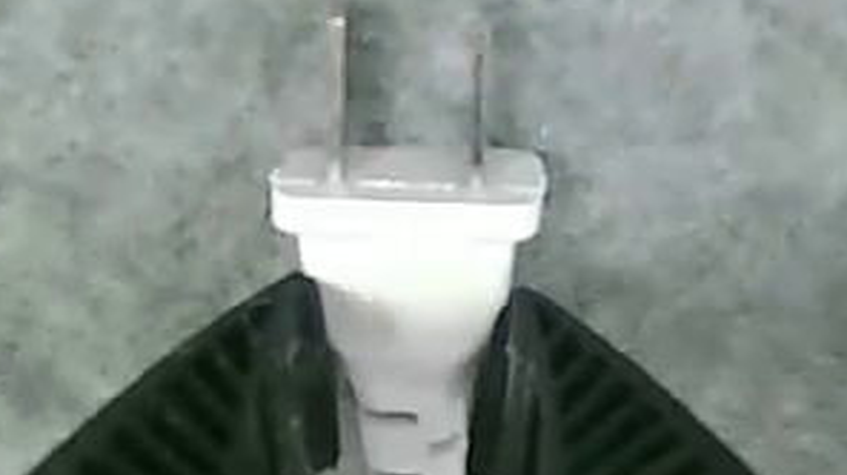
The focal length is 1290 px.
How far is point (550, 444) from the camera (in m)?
0.107
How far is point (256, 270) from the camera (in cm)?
12.9
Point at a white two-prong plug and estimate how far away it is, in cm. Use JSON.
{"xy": [404, 270], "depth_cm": 11.6}
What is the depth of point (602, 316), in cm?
13.6
